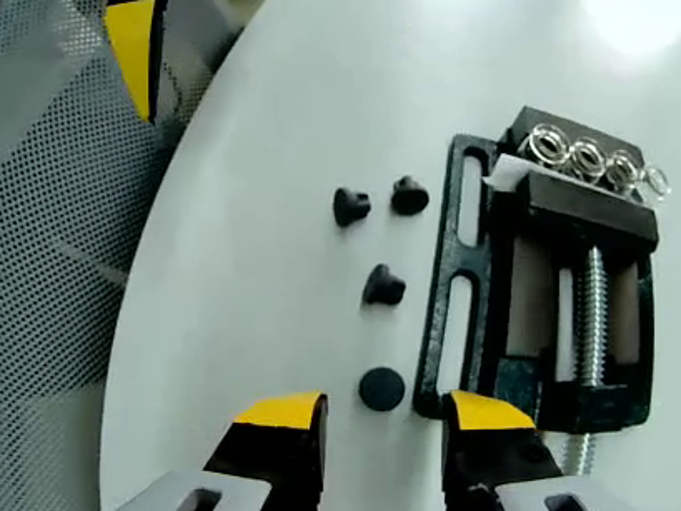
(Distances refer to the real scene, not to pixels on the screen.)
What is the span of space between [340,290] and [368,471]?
87mm

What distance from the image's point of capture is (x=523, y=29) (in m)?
0.234

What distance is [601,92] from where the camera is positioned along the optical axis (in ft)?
0.683

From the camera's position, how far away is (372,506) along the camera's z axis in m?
0.132

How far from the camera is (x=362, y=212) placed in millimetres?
170

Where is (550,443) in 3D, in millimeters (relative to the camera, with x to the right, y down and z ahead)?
(99, 96, 134)

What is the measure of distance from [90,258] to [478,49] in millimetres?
314

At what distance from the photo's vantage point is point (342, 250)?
0.566ft

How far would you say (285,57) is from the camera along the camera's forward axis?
22.1 cm

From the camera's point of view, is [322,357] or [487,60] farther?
[487,60]

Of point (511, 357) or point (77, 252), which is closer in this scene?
point (511, 357)

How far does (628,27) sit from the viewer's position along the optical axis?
25.1 centimetres

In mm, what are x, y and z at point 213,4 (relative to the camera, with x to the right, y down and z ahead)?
(-108, -196, 217)

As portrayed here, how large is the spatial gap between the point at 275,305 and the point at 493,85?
0.200 m

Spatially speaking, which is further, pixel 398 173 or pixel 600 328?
pixel 398 173

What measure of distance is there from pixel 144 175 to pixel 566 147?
0.866 ft

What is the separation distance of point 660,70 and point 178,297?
485 millimetres

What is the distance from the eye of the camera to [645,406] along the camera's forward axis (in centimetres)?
12.5

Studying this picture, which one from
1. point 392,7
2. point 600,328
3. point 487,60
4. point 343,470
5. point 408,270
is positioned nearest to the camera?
point 600,328

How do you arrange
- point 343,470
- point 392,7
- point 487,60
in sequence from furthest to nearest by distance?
1. point 392,7
2. point 487,60
3. point 343,470

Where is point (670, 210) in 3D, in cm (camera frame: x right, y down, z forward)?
(23.7, -2.7, 17.1)

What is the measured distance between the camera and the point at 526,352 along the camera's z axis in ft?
0.422

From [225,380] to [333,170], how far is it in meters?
0.121
